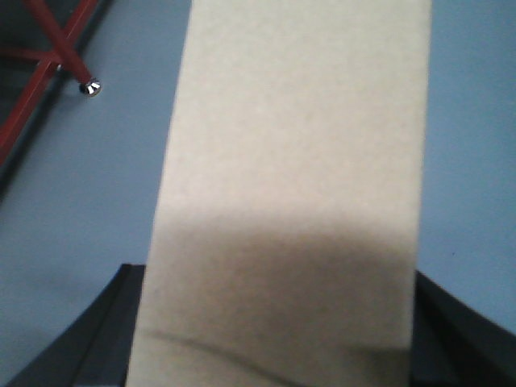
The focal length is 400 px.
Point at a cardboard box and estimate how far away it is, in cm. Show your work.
Position in the image: (298, 161)
Opposite edges: (161, 186), (419, 202)
Size in the image = √((419 - 161)² + (202 - 186)²) = 258 px
True size ≈ 5.8 cm
Depth = focal length · true size / size in the image = 400 · 5.8 / 258 = 9.0 cm
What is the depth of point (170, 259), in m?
0.088
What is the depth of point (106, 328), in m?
0.090
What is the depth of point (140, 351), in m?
0.085
